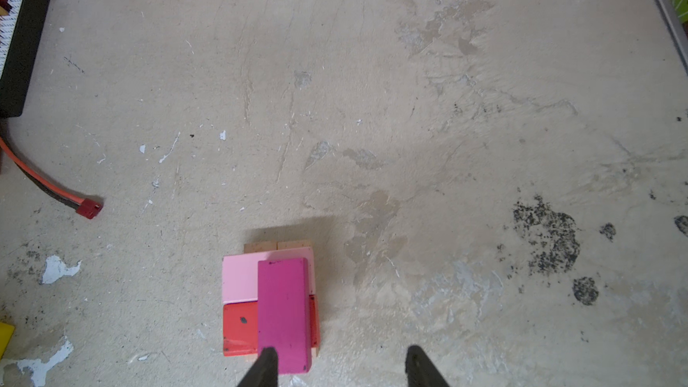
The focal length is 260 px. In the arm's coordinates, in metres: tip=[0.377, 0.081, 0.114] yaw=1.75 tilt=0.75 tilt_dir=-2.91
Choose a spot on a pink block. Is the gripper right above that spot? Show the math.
Pink block: pixel (282, 275)
Where the gripper would land: (344, 327)
Gap right in the image ≈ -0.036 m
Gap up in the image ≈ 0.032 m
Image right, in the arm's axes = (cos(yaw), sin(yaw)) = (cos(1.75), sin(1.75)) = (-0.178, 0.984)
Image up, in the arm's axes = (-sin(yaw), cos(yaw)) = (-0.984, -0.178)
Move = gap right × image right + gap up × image up = -0.036 × (-0.178, 0.984) + 0.032 × (-0.984, -0.178) = (-0.025, -0.041) m
New position = tip + move = (0.377, 0.081) + (-0.025, -0.041) = (0.352, 0.040) m
Distance to move = √((-0.025)² + (-0.041)²) = 0.048 m
Lined up (within 0.02 m)? 0.048 ≥ 0.02, so no
